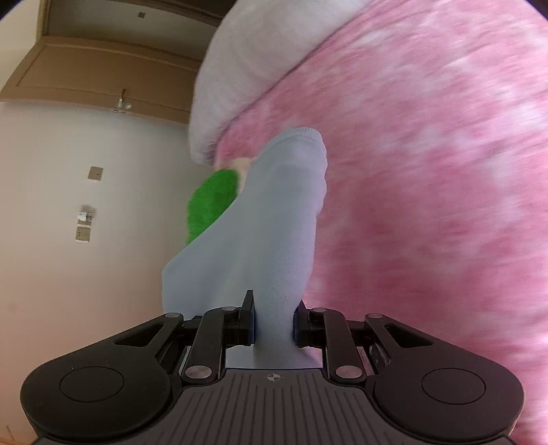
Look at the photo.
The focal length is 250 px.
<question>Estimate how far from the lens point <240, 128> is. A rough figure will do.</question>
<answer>Maybe 72 centimeters.</answer>
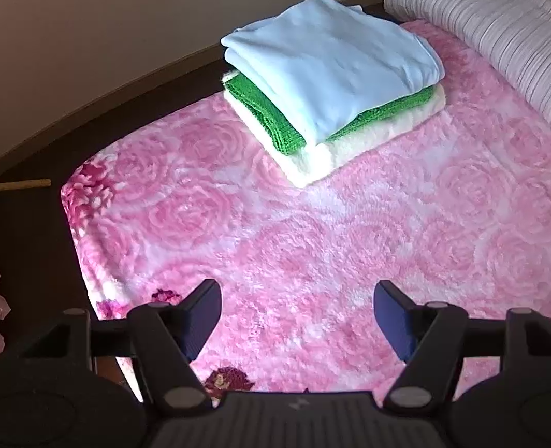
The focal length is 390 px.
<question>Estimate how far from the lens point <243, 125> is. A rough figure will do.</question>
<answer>Maybe 62 centimeters.</answer>
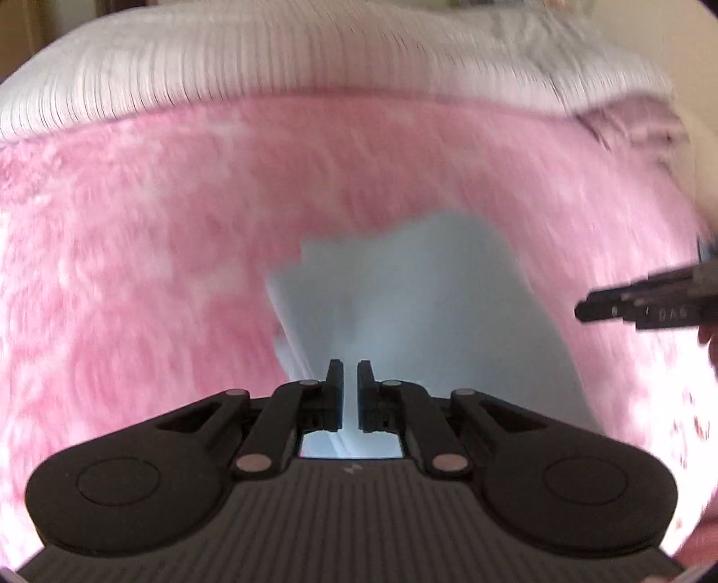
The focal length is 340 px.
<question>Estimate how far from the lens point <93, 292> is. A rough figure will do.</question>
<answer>Maybe 25 centimeters.</answer>
